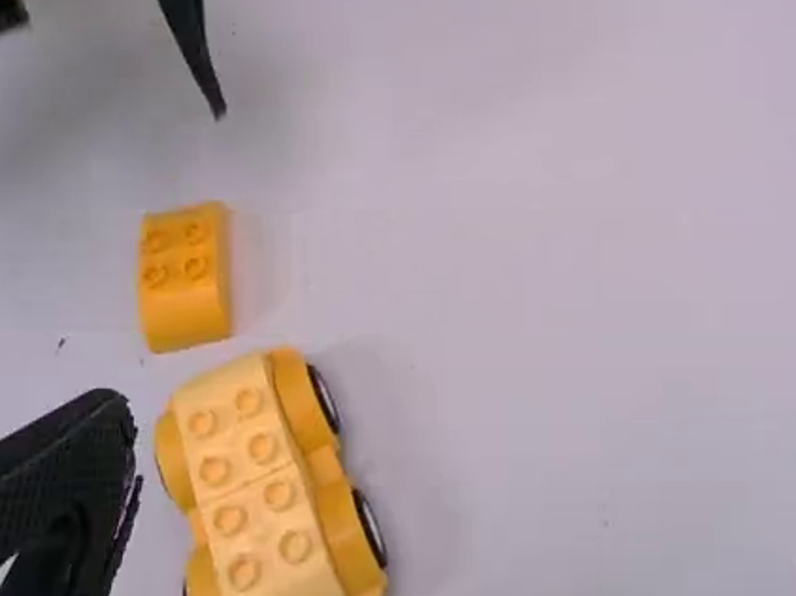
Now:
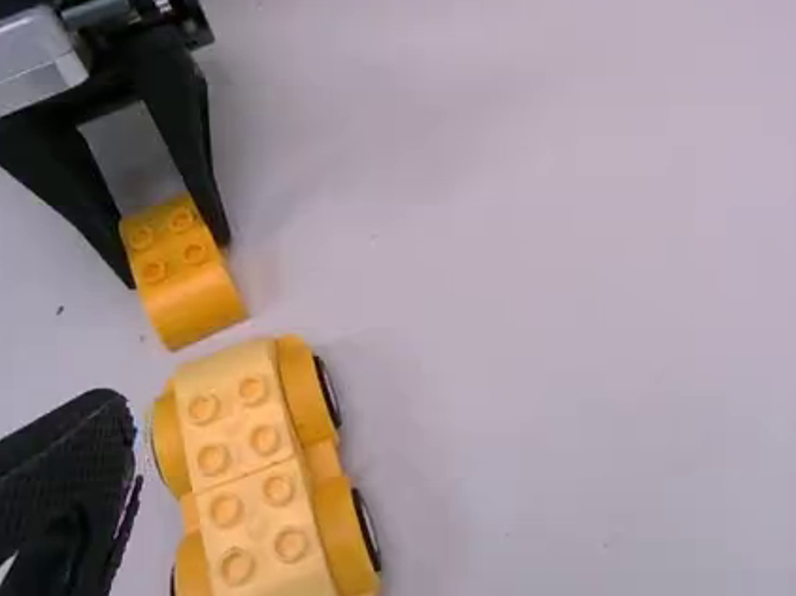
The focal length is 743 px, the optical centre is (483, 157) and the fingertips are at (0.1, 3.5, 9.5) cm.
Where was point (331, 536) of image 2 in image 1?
[334, 537]
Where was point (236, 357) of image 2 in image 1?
[232, 371]
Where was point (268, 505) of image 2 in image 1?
[271, 511]
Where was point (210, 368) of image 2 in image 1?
[207, 384]
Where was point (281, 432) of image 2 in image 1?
[279, 440]
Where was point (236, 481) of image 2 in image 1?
[238, 491]
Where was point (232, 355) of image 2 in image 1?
[228, 370]
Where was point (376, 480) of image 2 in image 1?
[376, 481]
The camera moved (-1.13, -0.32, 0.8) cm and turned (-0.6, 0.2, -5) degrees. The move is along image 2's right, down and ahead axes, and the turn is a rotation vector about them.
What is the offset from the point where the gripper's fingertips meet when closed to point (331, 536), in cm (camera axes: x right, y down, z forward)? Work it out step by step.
Match in image 1: (334, 537)
Lens distortion: small
Without the rotation = (334, 537) rotated by (0.6, -0.2, 5) degrees = (300, 513)
Parallax in x = 300 - 331 = -31 px
Pixels from centre = 300 - 483 = -183 px
Depth = (focal length * move right - pixels from centre * move ahead) / parallax = (743 * (-1.13) - (-183) * 0.8) / (-31) = (-839.59 - (-146.4)) / (-31) = -693.19 / (-31) = 22.4 cm
Right of the camera = (x - centre x) * depth / focal length = (331 - 483) * 22.4 / 743 = -4.6 cm
Down from the camera = (y - centre y) * depth / focal length = (536 - 157) * 22.4 / 743 = 11.4 cm
Offset = (right, down, depth) - fingertips = (-4.6, 11.4, 22.4) - (0.1, 3.5, 9.5) = (-4.7, 7.9, 12.9) cm
Between the fingers? no
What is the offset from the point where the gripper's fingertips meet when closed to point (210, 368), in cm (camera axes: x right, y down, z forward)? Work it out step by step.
Match in image 1: (207, 384)
Lens distortion: small
Without the rotation = (207, 384) rotated by (0.6, -0.2, 5) degrees = (186, 351)
Parallax in x = 186 - 210 = -24 px
Pixels from centre = 186 - 483 = -297 px
Depth = (focal length * move right - pixels from centre * move ahead) / parallax = (743 * (-1.13) - (-297) * 0.8) / (-24) = (-839.59 - (-237.6)) / (-24) = -601.99 / (-24) = 25.1 cm
Right of the camera = (x - centre x) * depth / focal length = (210 - 483) * 25.1 / 743 = -9.2 cm
Down from the camera = (y - centre y) * depth / focal length = (368 - 157) * 25.1 / 743 = 7.1 cm
Offset = (right, down, depth) - fingertips = (-9.2, 7.1, 25.1) - (0.1, 3.5, 9.5) = (-9.3, 3.6, 15.6) cm
Between the fingers? no
